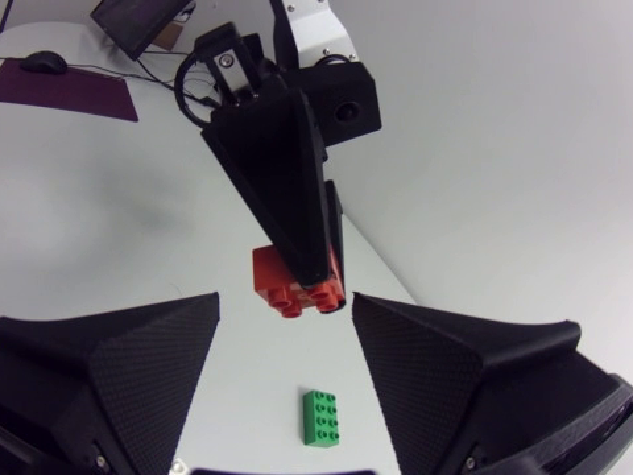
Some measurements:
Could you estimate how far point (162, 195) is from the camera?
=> approximately 39.7cm
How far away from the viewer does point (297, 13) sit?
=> approximately 18.5cm
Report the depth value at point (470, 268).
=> approximately 63.4cm
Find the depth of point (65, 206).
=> approximately 25.8cm
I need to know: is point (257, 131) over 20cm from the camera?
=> nope
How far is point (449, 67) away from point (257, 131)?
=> approximately 73.1cm
